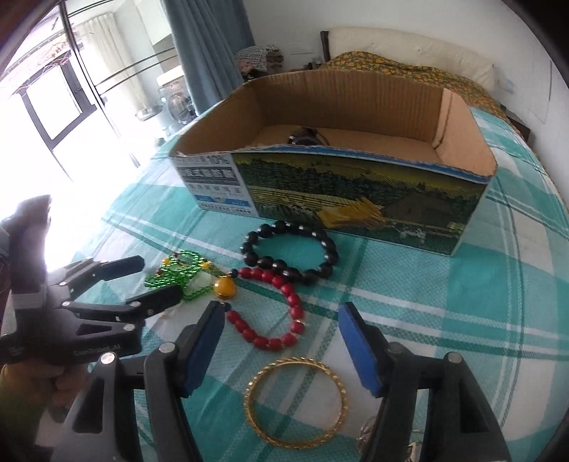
What's the straight distance from the spot at (138, 143) over to the spot at (272, 355)? Report lengths in centimetres. Number only.
=> 316.0
Which one is closer up, the spot at (143, 130) or the spot at (272, 355)?
=> spot at (272, 355)
I need to know: is the spot at (202, 327) nearer the camera than the spot at (402, 115) is? (yes/no)
=> yes
Along the viewing direction, how far away is the spot at (253, 288)? Report lengths in centimetres. Number only.
=> 17.4
how about the spot at (138, 143), is it farther than 500 centimetres from the camera
(yes/no)
=> no
